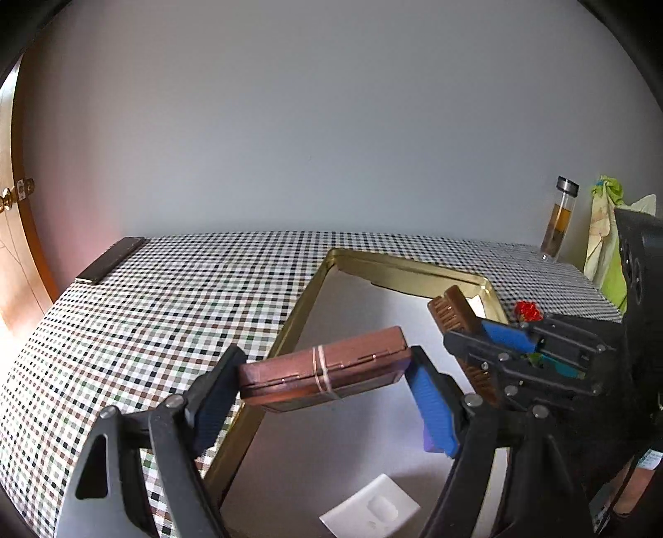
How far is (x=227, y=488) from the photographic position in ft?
0.358

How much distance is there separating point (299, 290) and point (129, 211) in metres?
0.442

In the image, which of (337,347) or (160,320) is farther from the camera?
(160,320)

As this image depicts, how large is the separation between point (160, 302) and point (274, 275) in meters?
0.155

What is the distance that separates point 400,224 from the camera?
0.474 meters

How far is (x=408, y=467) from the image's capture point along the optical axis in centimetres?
13.2

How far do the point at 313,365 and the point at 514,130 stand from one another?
0.600m

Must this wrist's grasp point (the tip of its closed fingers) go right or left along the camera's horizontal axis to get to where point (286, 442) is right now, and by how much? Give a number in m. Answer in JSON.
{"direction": "left", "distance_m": 0.025}

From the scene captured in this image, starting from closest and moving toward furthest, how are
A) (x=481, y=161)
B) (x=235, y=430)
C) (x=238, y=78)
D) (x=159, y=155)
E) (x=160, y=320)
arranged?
(x=235, y=430) → (x=160, y=320) → (x=238, y=78) → (x=159, y=155) → (x=481, y=161)

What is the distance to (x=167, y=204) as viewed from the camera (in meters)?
0.420

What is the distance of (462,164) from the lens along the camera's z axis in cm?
40.3

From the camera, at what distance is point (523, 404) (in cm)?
7.6

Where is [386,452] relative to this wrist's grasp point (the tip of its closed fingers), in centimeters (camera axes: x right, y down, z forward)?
(4.4, 8.3, 1.3)

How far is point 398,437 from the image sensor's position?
0.153m

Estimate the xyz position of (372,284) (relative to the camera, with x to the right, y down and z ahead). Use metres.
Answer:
(0.058, 0.002, 0.304)

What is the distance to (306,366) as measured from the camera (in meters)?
0.096

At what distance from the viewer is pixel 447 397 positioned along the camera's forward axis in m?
0.074

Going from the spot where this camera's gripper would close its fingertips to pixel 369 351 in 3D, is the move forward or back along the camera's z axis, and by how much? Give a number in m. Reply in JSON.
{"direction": "back", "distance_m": 0.034}

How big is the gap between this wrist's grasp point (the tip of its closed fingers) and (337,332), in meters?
0.107

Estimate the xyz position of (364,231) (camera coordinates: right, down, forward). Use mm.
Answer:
(79, -99, 481)

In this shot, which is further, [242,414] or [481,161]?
[481,161]

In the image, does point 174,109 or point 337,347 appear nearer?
point 337,347

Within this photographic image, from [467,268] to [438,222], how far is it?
0.137 meters

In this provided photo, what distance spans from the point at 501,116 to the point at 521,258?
31.4 centimetres

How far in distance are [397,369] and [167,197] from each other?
508 mm

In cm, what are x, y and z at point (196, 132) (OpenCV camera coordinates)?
(-22.9, -26.9, 35.3)

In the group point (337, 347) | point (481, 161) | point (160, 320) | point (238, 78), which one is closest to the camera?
point (337, 347)
